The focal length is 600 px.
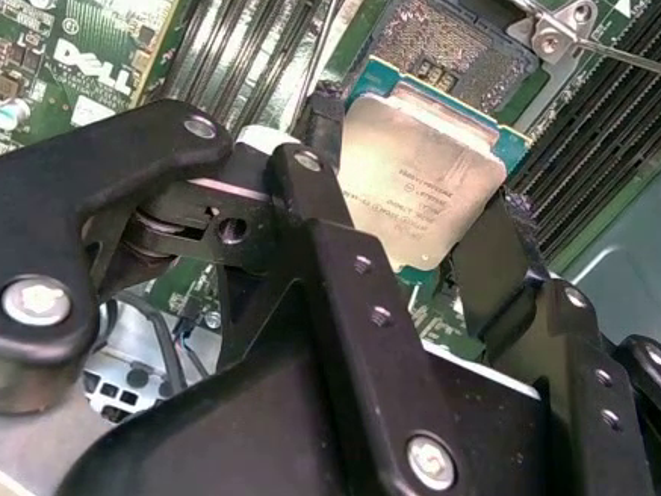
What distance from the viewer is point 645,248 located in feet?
0.67

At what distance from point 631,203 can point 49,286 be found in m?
0.21

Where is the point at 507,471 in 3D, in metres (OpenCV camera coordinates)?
(0.022, 0.028, 0.076)

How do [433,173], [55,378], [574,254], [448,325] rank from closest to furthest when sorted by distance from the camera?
1. [55,378]
2. [433,173]
3. [574,254]
4. [448,325]

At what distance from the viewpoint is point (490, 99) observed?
0.20 metres

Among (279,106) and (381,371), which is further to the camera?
(279,106)

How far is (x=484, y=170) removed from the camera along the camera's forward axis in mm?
143

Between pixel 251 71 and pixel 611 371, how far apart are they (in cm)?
14.6

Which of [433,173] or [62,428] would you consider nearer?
[62,428]

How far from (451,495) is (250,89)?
0.540 ft

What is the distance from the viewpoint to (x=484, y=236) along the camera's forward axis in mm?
147

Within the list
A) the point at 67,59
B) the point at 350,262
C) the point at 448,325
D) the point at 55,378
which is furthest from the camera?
the point at 448,325

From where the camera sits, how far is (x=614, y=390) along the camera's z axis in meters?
0.09

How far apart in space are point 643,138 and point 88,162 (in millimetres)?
186

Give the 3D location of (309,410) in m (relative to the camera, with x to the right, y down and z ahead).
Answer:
(-0.002, 0.018, 0.069)

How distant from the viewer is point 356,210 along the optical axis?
150 mm

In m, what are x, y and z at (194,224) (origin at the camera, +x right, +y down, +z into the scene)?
(-0.023, -0.004, 0.103)

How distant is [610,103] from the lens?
0.19 metres

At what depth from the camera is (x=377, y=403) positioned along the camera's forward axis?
65 mm

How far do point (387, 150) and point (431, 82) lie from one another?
65 millimetres

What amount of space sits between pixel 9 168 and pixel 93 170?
1.0cm

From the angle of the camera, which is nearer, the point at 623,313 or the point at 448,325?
the point at 623,313

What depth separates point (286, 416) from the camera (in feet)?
0.22
